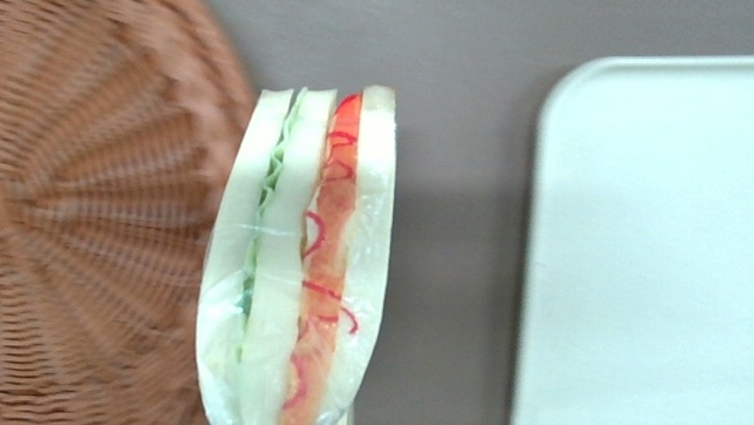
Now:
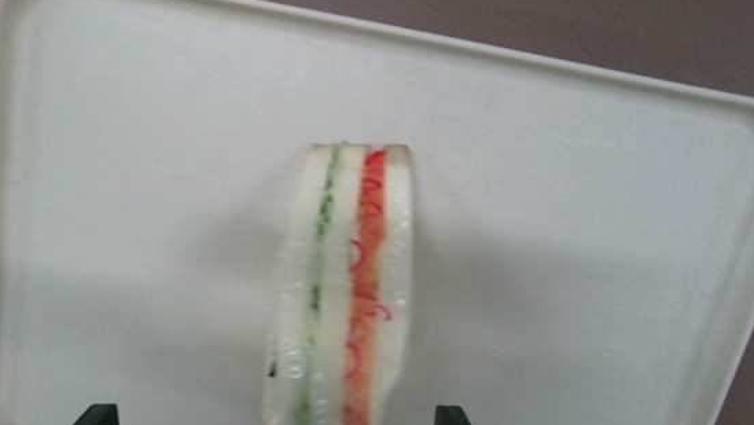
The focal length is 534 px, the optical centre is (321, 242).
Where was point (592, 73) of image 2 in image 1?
out of view
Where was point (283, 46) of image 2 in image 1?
out of view
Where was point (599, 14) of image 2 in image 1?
out of view
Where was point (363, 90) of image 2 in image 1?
out of view
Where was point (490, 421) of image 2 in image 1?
out of view
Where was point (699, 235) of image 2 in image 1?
out of view
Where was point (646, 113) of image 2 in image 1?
out of view
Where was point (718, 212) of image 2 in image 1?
out of view
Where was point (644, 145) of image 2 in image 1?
out of view
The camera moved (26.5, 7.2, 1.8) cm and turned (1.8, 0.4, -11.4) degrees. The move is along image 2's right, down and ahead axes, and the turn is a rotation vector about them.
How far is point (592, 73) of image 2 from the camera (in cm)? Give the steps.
Match in image 1: out of view, so can't triangulate
Depth by eye: about 24.1 cm
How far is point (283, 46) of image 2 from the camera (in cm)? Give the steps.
Match in image 1: out of view, so can't triangulate
Depth by eye: about 24.6 cm
